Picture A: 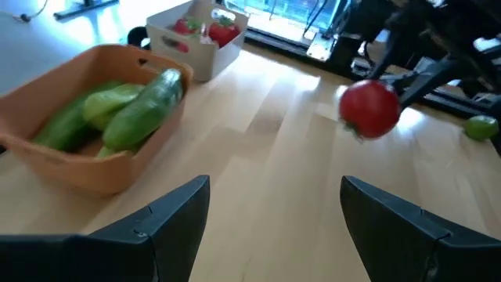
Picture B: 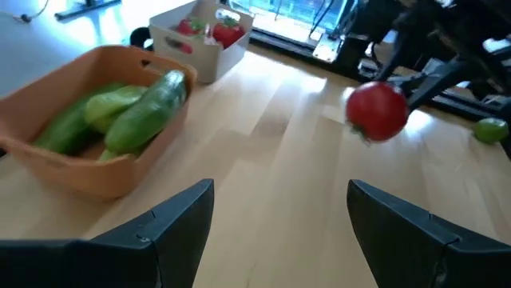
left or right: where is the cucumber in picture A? left
